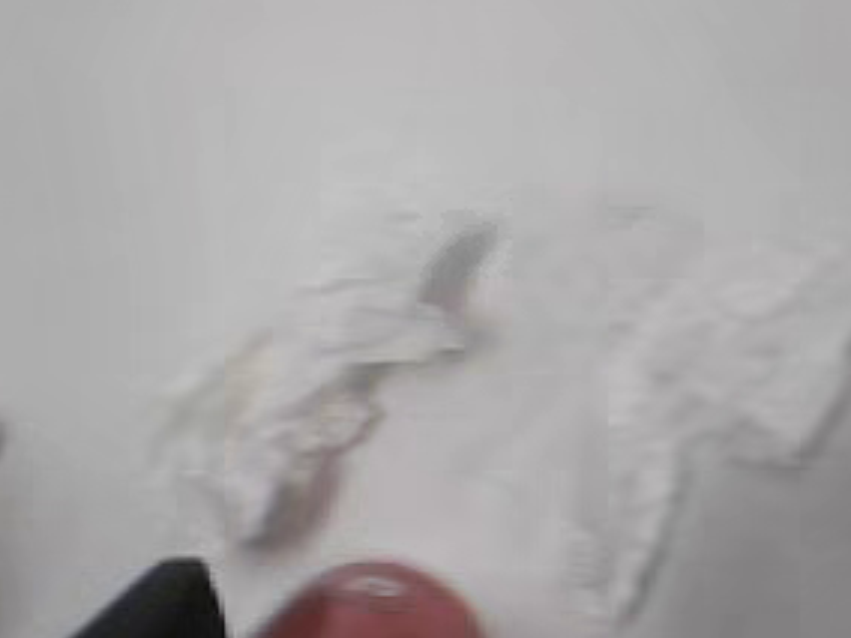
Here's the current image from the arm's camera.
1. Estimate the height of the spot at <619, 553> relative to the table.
16 mm
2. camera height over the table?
337 mm
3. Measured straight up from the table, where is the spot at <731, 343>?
25 mm
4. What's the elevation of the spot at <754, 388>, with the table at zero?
34 mm
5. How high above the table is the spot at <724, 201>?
0 mm
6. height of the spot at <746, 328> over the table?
25 mm
